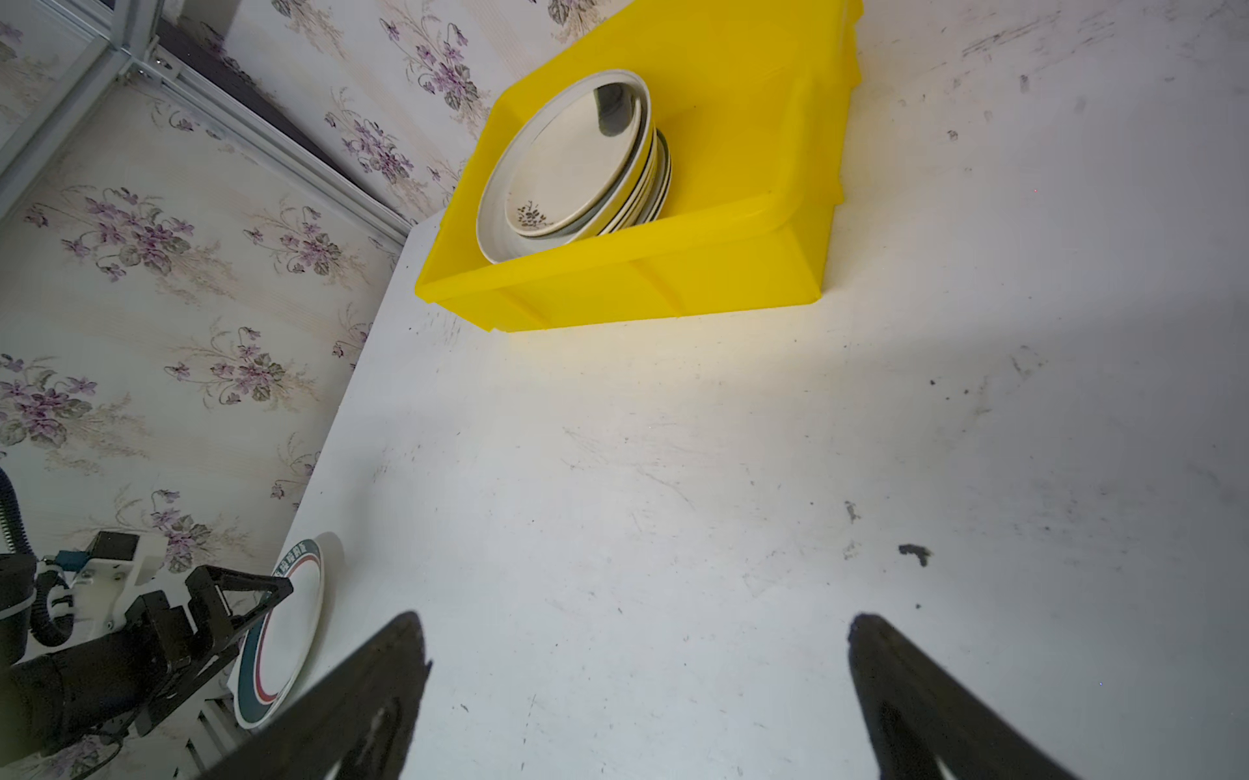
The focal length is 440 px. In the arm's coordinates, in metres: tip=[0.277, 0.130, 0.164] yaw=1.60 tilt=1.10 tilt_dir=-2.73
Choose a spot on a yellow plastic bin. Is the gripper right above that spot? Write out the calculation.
Yellow plastic bin: at (748, 69)
Going straight down, the gripper lands at: (822, 640)
Error right in the image ≈ 0.028 m, after correcting for the viewing angle (in raw pixels, the point is left of the landing spot)
Error up in the image ≈ 0.394 m
Image right, in the arm's axes = (cos(yaw), sin(yaw)) = (cos(1.60), sin(1.60)) = (-0.029, 1.000)
Image up, in the arm's axes = (-sin(yaw), cos(yaw)) = (-1.000, -0.029)
Move = error right · image right + error up · image up = 0.028 · (-0.029, 1.000) + 0.394 · (-1.000, -0.029) = (-0.395, 0.017) m
New position = tip + move = (0.277, 0.130) + (-0.395, 0.017) = (-0.118, 0.147) m
Length of the move = √((-0.395)² + 0.017²) = 0.395 m
Lined up (within 0.02 m)? 0.395 ≥ 0.02, so no
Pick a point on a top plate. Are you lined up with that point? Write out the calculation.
Top plate: at (574, 158)
Going straight down, the gripper lands at: (822, 640)
Error right in the image ≈ -0.125 m
Error up in the image ≈ 0.360 m
Image right, in the arm's axes = (cos(yaw), sin(yaw)) = (cos(1.60), sin(1.60)) = (-0.029, 1.000)
Image up, in the arm's axes = (-sin(yaw), cos(yaw)) = (-1.000, -0.029)
Move = error right · image right + error up · image up = -0.125 · (-0.029, 1.000) + 0.360 · (-1.000, -0.029) = (-0.356, -0.135) m
New position = tip + move = (0.277, 0.130) + (-0.356, -0.135) = (-0.079, -0.005) m
Length of the move = √((-0.356)² + (-0.135)²) = 0.381 m
Lined up (within 0.02 m)? 0.381 ≥ 0.02, so no
